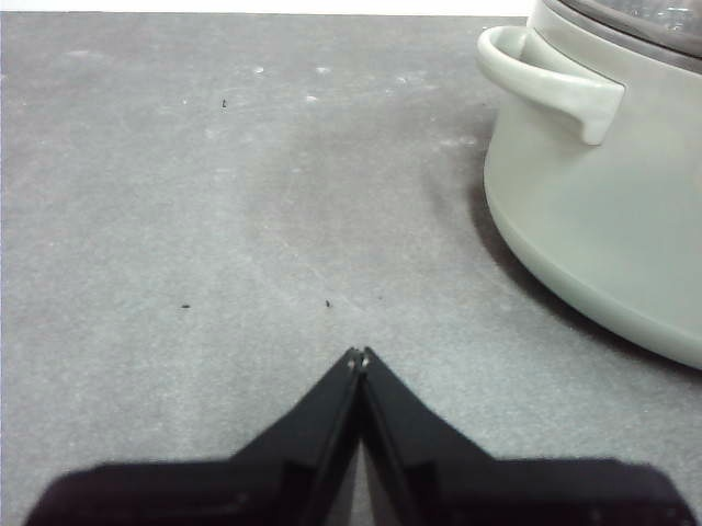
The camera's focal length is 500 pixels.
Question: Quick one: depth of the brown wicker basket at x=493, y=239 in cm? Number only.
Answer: brown wicker basket not visible

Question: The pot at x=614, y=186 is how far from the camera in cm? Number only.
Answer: 20

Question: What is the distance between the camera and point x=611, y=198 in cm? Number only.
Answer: 20

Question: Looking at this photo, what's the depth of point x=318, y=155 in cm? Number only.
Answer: 38

